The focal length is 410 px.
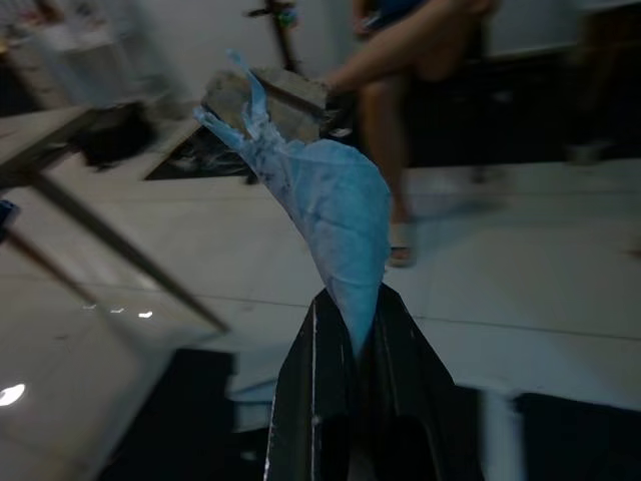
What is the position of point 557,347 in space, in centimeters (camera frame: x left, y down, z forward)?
(-52.4, 25.1, 89.2)

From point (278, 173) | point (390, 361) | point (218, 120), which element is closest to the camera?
point (390, 361)

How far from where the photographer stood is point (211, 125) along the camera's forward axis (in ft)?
0.416

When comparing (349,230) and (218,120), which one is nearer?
(349,230)

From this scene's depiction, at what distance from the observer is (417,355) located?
0.073m

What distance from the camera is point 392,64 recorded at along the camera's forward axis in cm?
101.2

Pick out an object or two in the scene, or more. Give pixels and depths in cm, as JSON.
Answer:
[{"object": "crumpled tissue", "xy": [330, 216], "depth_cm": 8.6}]

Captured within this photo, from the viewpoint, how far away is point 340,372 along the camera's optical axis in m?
0.069

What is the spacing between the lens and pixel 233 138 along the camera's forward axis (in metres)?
0.121

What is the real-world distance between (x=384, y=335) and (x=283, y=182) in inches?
1.74

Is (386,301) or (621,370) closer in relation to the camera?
(386,301)

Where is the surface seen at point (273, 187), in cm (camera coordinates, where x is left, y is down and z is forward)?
(1.2, -1.2, 10.8)

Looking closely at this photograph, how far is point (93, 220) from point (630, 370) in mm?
1185

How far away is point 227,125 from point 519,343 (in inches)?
38.36

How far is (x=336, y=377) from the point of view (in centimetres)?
6.8

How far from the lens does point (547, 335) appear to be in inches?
36.08

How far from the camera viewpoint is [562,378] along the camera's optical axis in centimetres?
84.6

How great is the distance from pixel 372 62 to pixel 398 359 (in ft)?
3.454
